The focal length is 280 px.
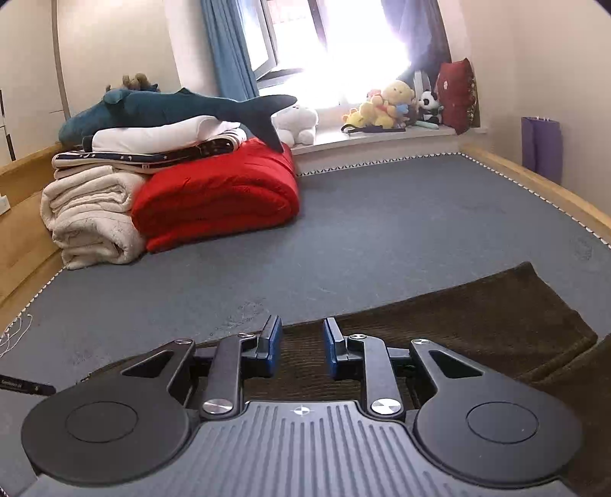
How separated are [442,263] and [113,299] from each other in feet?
3.07

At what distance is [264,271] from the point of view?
2.345 feet

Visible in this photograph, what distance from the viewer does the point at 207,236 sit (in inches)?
38.70

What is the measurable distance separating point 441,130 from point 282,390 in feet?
4.63

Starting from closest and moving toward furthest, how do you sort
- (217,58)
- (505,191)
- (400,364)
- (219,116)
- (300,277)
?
1. (400,364)
2. (300,277)
3. (505,191)
4. (219,116)
5. (217,58)

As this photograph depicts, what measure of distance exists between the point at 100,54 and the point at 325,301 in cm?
182.0

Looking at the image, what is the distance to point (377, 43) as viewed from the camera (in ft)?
5.33

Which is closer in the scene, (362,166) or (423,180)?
(423,180)

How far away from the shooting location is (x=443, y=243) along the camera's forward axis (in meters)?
0.63

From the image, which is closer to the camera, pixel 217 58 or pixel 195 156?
pixel 195 156

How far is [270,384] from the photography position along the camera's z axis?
407 millimetres

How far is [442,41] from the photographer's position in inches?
47.96

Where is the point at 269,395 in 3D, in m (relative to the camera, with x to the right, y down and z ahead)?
(-0.051, 0.198, 0.385)

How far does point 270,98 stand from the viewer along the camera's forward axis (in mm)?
887

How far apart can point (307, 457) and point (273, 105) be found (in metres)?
1.04

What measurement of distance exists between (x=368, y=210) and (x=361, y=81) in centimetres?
152.4

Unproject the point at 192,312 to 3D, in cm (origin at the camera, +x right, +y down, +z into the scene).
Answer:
(-25.8, 11.9, 62.2)

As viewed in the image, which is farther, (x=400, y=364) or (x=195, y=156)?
(x=195, y=156)

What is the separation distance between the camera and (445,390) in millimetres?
61

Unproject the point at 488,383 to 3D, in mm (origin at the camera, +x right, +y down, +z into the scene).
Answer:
(50, 33, 60)

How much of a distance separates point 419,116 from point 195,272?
4.667ft

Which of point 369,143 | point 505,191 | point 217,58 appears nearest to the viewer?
point 505,191

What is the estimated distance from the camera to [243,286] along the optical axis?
2.211 feet
